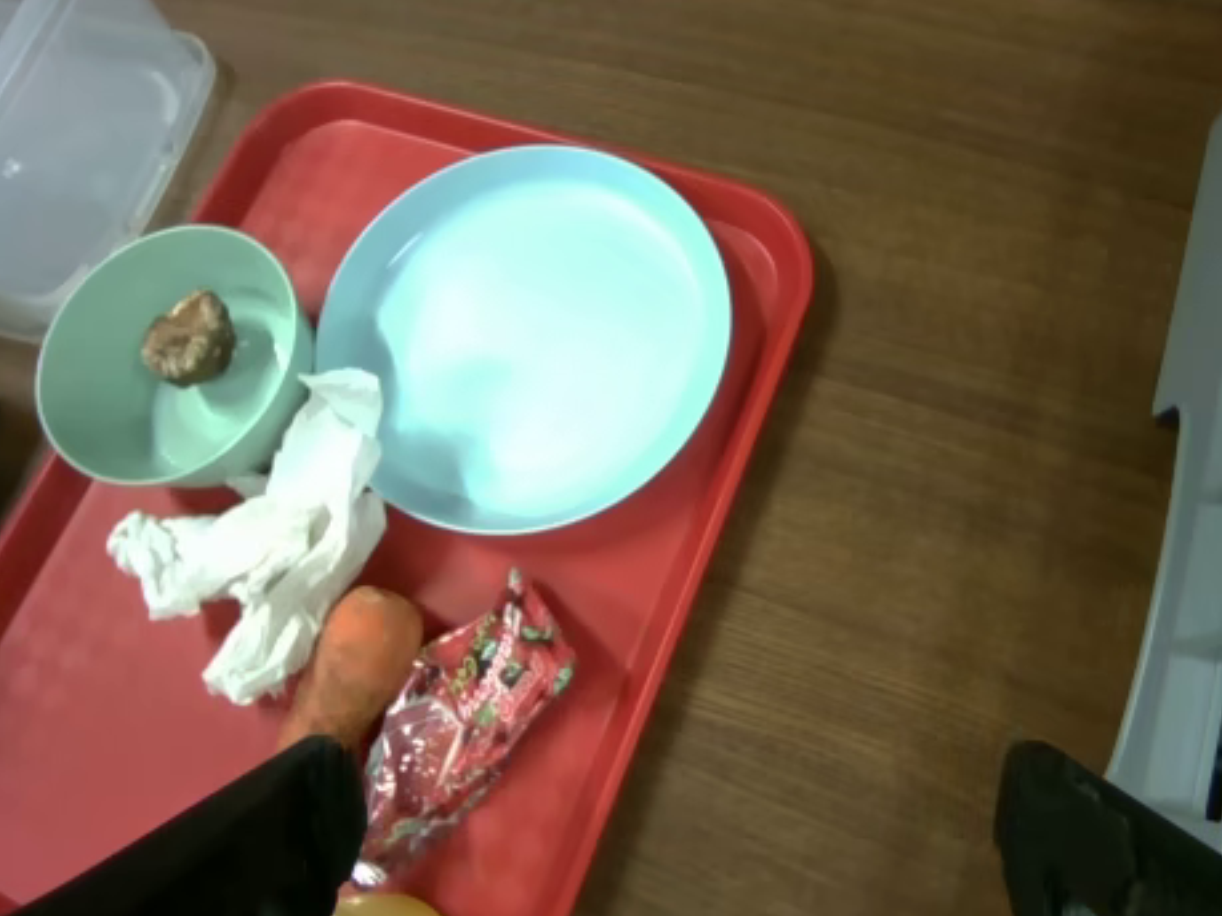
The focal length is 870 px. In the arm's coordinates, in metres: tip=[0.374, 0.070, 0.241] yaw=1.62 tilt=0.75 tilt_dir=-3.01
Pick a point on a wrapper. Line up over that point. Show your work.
Wrapper: pixel (496, 667)
Spot straight below the gripper: (729, 756)
Offset right in the image: about -0.089 m
Offset up in the image: about 0.033 m
Image right, in the arm's axes = (cos(yaw), sin(yaw)) = (cos(1.62), sin(1.62)) = (-0.049, 0.999)
Image up, in the arm's axes = (-sin(yaw), cos(yaw)) = (-0.999, -0.049)
Move = offset right * image right + offset up * image up = -0.089 * (-0.049, 0.999) + 0.033 * (-0.999, -0.049) = (-0.029, -0.091) m
New position = tip + move = (0.374, 0.070) + (-0.029, -0.091) = (0.345, -0.021) m
Distance to move = sqrt((-0.029)^2 + (-0.091)^2) = 0.096 m
Lined up before moving (within 0.02 m)? 0.096 >= 0.02, so no
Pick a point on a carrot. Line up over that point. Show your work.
Carrot: pixel (371, 637)
Spot straight below the gripper: (729, 756)
Offset right in the image: about -0.133 m
Offset up in the image: about 0.043 m
Image right, in the arm's axes = (cos(yaw), sin(yaw)) = (cos(1.62), sin(1.62)) = (-0.049, 0.999)
Image up, in the arm's axes = (-sin(yaw), cos(yaw)) = (-0.999, -0.049)
Move = offset right * image right + offset up * image up = -0.133 * (-0.049, 0.999) + 0.043 * (-0.999, -0.049) = (-0.036, -0.135) m
New position = tip + move = (0.374, 0.070) + (-0.036, -0.135) = (0.338, -0.065) m
Distance to move = sqrt((-0.036)^2 + (-0.135)^2) = 0.140 m
Lined up before moving (within 0.02 m)? 0.140 >= 0.02, so no
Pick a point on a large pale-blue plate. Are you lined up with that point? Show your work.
Large pale-blue plate: pixel (531, 310)
Spot straight below the gripper: (729, 756)
Offset right in the image: about -0.088 m
Offset up in the image: about 0.195 m
Image right, in the arm's axes = (cos(yaw), sin(yaw)) = (cos(1.62), sin(1.62)) = (-0.049, 0.999)
Image up, in the arm's axes = (-sin(yaw), cos(yaw)) = (-0.999, -0.049)
Move = offset right * image right + offset up * image up = -0.088 * (-0.049, 0.999) + 0.195 * (-0.999, -0.049) = (-0.190, -0.097) m
New position = tip + move = (0.374, 0.070) + (-0.190, -0.097) = (0.184, -0.027) m
Distance to move = sqrt((-0.190)^2 + (-0.097)^2) = 0.213 m
Lined up (within 0.02 m)? 0.213 >= 0.02, so no
